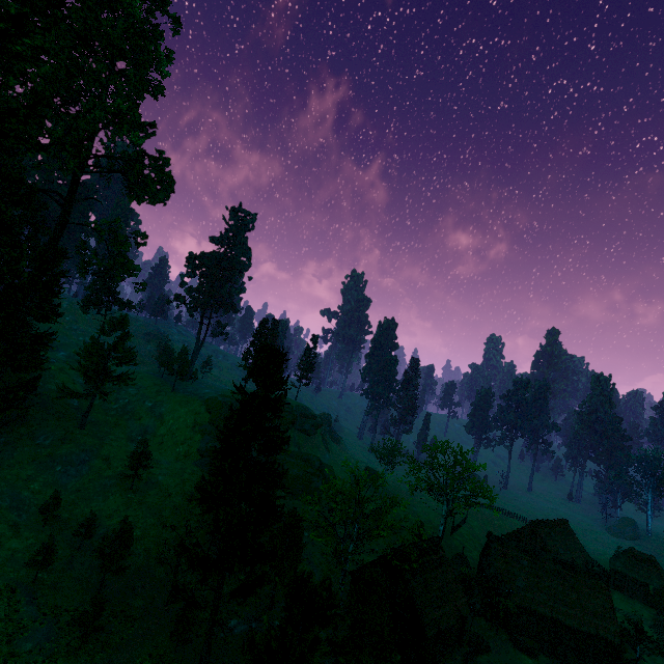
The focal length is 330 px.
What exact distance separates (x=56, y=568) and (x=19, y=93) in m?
49.2

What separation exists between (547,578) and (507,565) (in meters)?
4.11

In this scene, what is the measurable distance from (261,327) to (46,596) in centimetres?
4756

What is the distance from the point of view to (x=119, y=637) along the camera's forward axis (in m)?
25.6

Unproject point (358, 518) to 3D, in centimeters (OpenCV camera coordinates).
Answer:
(261, 1837, 3275)

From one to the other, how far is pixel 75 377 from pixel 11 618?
41.4 meters

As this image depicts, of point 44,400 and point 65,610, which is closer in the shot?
point 65,610

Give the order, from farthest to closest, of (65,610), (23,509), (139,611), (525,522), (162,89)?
1. (525,522)
2. (162,89)
3. (23,509)
4. (139,611)
5. (65,610)

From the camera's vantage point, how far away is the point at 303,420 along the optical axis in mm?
71562

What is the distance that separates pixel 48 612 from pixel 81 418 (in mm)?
28873

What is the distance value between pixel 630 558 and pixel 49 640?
7699 cm

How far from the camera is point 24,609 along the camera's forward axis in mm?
24188

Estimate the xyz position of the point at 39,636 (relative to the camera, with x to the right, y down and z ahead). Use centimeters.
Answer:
(-2048, 2135, 2328)

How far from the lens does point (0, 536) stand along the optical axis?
29.1 m

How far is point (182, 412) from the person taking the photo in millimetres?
56938

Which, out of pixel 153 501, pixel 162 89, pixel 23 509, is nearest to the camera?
pixel 23 509

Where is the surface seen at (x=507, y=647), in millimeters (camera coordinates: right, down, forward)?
(17761, 31907, 33531)

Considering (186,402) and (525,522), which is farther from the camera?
(525,522)

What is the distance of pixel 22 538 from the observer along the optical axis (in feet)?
98.7

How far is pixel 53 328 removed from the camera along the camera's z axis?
236 ft

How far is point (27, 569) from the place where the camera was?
90.7ft

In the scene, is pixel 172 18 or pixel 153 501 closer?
pixel 153 501

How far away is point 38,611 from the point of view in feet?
81.5
